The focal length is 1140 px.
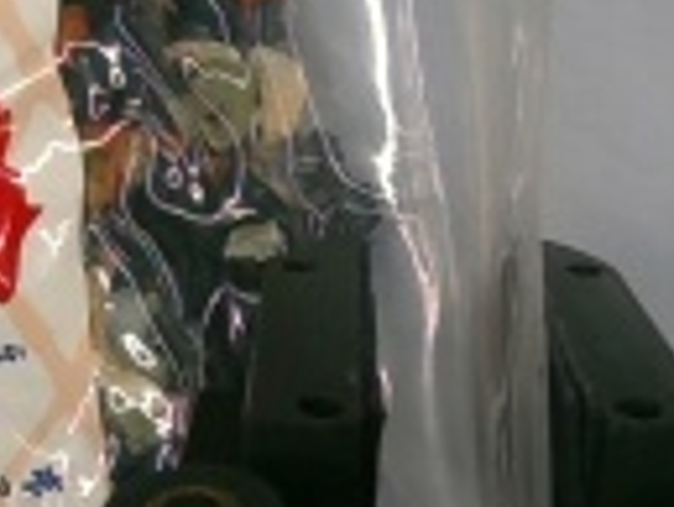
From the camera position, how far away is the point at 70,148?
0.117 metres

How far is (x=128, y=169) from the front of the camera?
0.105m

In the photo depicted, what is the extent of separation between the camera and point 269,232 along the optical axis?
0.098m

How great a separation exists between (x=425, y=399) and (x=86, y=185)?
41 millimetres

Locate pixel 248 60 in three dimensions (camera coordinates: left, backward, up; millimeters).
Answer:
(8, -101, 17)

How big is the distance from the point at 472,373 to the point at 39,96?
2.13 inches

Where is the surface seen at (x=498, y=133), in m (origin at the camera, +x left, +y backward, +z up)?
(-0.015, -0.108, 0.011)

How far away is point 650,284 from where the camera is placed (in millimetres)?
120

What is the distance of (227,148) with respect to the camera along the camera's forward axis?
100 mm

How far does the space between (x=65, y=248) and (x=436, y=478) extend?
4.3cm

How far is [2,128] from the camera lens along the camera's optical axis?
0.387 feet

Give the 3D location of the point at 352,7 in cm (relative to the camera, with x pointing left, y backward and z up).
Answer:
(-0.1, -10.0, 2.1)

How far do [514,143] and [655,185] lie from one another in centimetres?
1.6

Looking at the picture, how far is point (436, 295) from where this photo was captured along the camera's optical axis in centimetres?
9.8

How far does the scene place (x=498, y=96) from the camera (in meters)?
0.114

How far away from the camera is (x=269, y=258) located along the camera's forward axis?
0.096 metres
